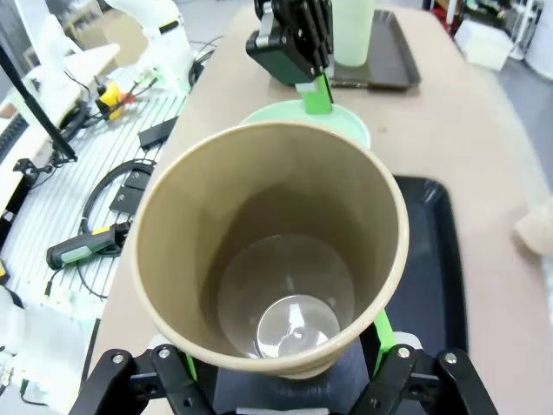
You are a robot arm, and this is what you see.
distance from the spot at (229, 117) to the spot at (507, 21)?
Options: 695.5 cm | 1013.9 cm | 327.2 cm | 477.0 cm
327.2 cm
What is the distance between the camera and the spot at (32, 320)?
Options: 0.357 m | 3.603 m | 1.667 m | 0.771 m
0.357 m
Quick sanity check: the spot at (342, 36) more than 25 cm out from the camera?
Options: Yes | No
Yes
